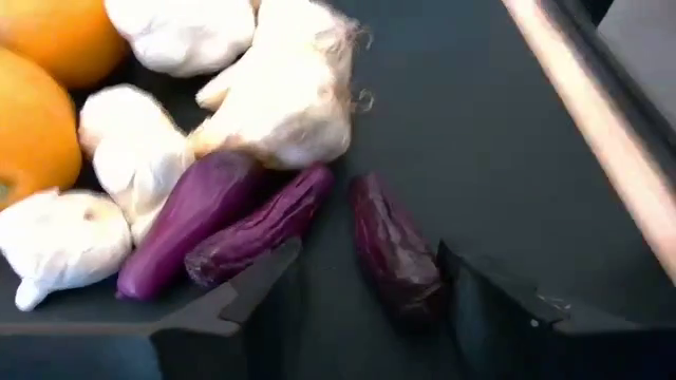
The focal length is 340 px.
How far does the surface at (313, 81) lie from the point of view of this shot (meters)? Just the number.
0.108

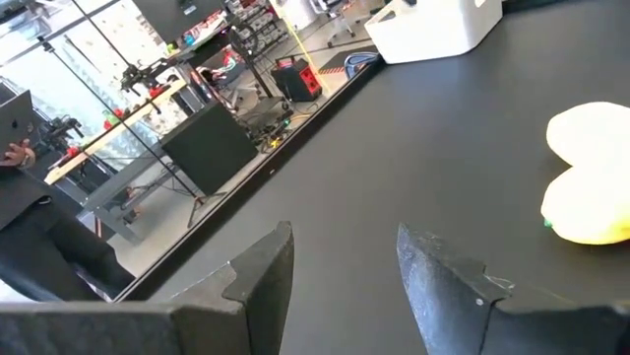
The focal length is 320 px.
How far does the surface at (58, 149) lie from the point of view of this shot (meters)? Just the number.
2.828

